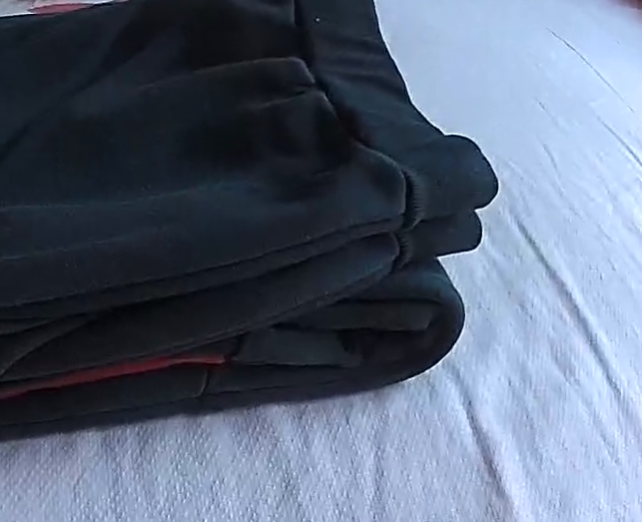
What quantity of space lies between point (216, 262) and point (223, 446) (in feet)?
0.202

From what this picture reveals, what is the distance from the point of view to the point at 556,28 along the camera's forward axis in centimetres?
51.4

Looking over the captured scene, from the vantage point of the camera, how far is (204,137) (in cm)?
20.0

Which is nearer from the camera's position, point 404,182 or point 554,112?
point 404,182

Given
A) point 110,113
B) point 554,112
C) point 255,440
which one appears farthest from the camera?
point 554,112

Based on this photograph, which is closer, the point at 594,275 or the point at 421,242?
the point at 421,242

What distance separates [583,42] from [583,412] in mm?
416

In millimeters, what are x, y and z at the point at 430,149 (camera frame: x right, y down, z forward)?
(34, -34, 184)

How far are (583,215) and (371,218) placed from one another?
0.182m

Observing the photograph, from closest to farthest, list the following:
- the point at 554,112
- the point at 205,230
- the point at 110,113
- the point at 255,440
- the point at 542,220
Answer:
the point at 205,230 < the point at 255,440 < the point at 110,113 < the point at 542,220 < the point at 554,112

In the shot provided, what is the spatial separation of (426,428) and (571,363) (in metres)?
0.074

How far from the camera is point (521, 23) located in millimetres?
499

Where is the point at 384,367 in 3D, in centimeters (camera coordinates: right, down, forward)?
(2.1, 3.4, 19.9)

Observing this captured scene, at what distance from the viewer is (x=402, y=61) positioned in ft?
1.263

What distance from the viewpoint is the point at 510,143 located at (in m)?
0.332

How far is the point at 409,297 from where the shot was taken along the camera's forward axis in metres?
0.188

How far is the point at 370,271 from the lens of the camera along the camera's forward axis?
0.175m

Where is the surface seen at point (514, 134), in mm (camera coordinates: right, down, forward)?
(114, -75, 341)

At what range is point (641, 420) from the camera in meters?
0.212

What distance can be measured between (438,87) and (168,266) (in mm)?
271

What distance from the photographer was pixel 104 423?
17.3 centimetres

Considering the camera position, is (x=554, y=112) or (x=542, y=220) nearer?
(x=542, y=220)

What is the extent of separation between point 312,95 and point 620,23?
0.556 meters
